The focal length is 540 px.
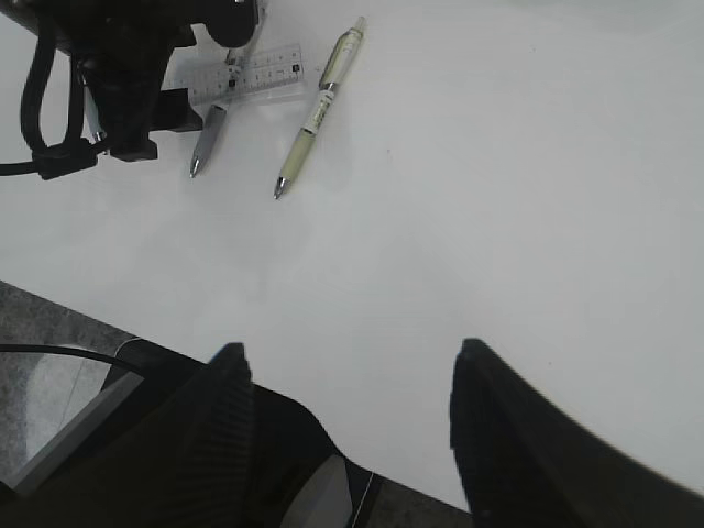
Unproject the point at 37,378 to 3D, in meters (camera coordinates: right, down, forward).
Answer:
(-0.692, 0.298, 1.193)

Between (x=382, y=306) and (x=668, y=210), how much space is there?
20.5 cm

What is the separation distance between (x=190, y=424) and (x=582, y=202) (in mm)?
349

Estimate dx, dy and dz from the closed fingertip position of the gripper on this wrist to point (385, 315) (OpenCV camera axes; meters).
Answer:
(0.024, 0.026, 0.262)

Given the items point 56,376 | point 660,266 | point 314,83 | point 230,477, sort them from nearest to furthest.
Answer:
1. point 230,477
2. point 660,266
3. point 314,83
4. point 56,376

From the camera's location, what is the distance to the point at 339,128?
15.75 inches

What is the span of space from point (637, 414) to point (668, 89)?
222mm

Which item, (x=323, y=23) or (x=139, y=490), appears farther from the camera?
(x=323, y=23)

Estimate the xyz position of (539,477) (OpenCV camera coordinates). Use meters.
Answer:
(0.024, 0.031, 0.072)

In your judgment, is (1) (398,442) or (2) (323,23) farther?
(2) (323,23)

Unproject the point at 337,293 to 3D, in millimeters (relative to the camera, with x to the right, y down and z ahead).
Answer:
(-12, 36, 388)

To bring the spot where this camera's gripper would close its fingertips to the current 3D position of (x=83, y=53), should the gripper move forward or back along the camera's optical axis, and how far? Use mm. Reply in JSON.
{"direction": "forward", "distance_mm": 138}

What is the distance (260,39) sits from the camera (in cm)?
41.3

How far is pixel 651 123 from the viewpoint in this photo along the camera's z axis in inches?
14.82

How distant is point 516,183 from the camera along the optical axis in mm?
382

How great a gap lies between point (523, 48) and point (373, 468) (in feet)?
1.034

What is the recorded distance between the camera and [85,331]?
4.038 feet

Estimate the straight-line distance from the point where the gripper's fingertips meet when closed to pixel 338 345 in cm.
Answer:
26.8

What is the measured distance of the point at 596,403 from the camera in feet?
1.187

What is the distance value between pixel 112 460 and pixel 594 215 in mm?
363

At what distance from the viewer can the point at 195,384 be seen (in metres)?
0.097

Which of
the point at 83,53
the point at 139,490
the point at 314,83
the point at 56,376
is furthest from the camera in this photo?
the point at 56,376

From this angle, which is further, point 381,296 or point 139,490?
point 381,296

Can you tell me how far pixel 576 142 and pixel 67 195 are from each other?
0.378 m

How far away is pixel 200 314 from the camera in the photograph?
39.6 centimetres

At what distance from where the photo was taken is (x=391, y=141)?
0.395m

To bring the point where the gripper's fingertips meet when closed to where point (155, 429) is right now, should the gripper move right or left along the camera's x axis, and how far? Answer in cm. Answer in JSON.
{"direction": "left", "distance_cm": 2.9}
